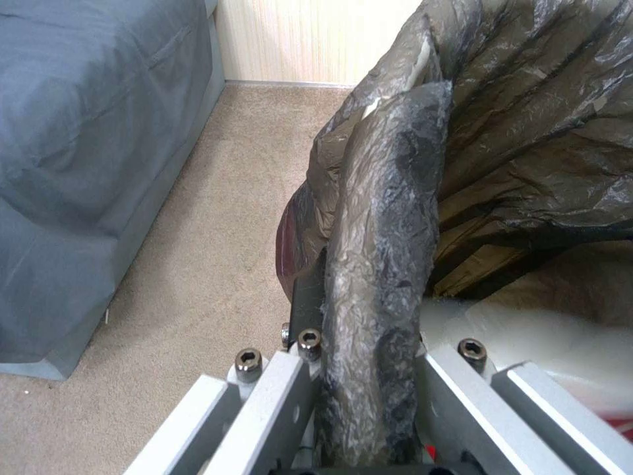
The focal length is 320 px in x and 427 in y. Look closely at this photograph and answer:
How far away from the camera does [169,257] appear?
68.0 centimetres

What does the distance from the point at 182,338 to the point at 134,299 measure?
0.130 m

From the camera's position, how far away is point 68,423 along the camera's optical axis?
0.508m

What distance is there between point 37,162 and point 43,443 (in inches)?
13.09

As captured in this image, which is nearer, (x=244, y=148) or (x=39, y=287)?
(x=39, y=287)

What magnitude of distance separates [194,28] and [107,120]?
0.345m

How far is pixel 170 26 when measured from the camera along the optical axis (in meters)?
0.664

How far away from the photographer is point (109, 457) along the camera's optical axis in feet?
1.574

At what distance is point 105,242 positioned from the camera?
50.5cm

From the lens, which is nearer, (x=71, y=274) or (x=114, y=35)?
(x=71, y=274)

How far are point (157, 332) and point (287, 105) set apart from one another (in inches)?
24.52

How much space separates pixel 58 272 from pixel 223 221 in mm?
349

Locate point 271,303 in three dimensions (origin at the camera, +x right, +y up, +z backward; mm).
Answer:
(-82, -91, -609)

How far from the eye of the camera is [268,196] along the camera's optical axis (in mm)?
768

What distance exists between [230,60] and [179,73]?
0.373 meters

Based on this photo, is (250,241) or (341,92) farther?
(341,92)

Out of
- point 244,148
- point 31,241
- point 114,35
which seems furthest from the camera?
point 244,148

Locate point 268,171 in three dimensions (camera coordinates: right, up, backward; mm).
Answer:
(-120, 131, -816)

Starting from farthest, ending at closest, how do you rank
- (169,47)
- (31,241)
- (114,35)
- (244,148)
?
(244,148) > (169,47) > (114,35) > (31,241)

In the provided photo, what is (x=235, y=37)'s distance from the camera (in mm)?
990

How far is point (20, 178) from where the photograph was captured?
0.383 metres

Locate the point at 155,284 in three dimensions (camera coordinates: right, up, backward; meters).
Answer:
(-0.324, -0.067, -0.647)

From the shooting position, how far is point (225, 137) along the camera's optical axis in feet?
2.959
